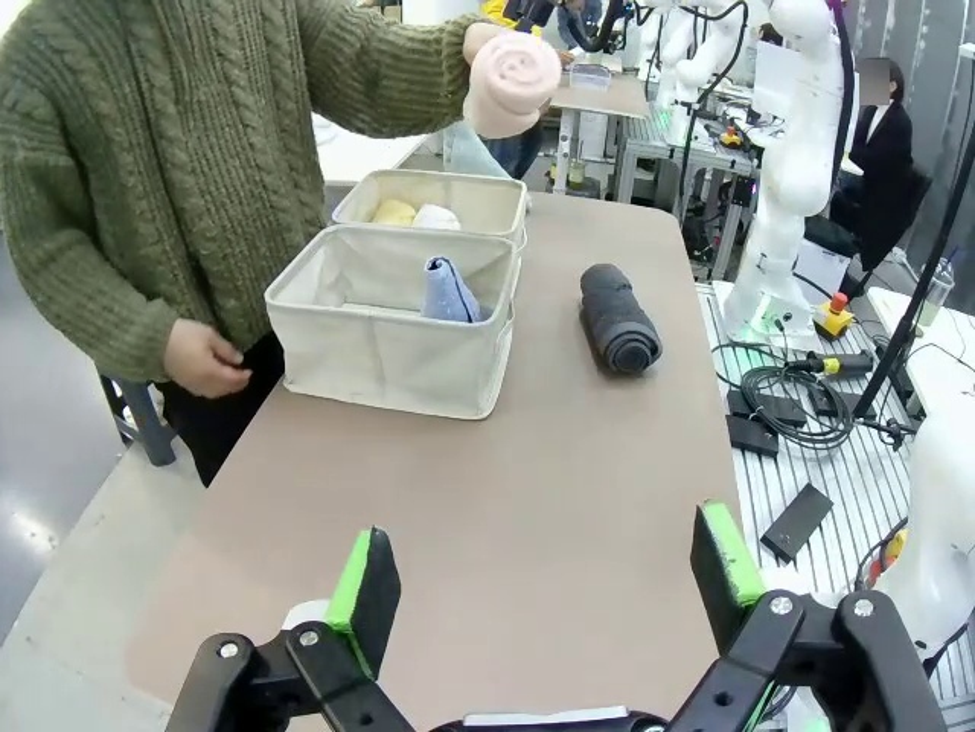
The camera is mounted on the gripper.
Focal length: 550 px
**Determine if the periwinkle blue cone towel at pixel (448, 301) sits right or left of the dark grey roll in the picture.**
left

**Considering the gripper fingers open to 5 cm, is the dark grey roll narrow enough to fit between them? Answer yes or no.**
no

